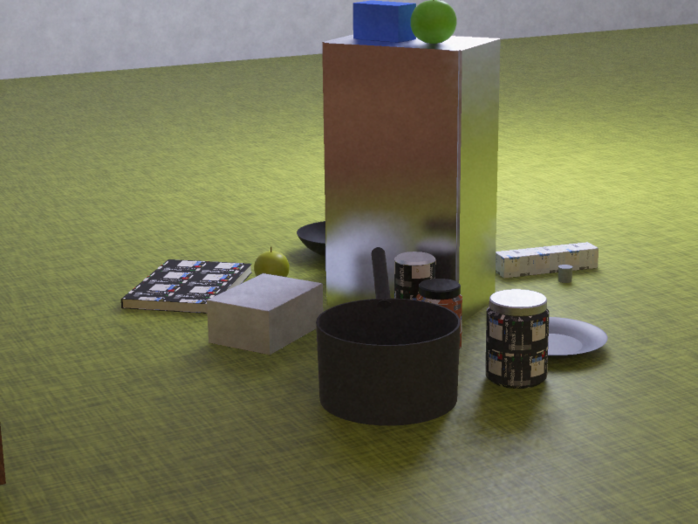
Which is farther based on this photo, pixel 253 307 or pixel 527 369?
pixel 253 307

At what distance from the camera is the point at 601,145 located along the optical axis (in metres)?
3.516

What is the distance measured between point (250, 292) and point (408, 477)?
57.5 cm

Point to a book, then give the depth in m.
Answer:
(185, 286), 2.312 m

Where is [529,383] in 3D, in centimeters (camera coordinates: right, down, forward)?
(25.7, 17.4, 188.1)

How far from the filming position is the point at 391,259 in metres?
2.172

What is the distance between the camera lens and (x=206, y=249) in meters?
2.598

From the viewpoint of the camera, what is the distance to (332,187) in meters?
2.190

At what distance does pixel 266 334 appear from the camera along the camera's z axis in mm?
2021

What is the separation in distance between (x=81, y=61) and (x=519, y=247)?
2738 millimetres

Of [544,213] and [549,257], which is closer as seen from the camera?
[549,257]

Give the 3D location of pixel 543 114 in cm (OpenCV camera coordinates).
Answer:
(58.3, -44.1, 395.7)

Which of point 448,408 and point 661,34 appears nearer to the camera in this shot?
point 448,408

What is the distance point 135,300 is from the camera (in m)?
2.246

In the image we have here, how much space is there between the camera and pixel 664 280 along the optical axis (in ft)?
7.770

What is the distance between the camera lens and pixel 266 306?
2.026m

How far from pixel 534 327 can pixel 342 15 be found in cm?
363.5

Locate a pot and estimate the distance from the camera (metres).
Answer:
(387,369), 1.743 metres

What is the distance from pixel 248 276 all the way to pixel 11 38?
2666 mm
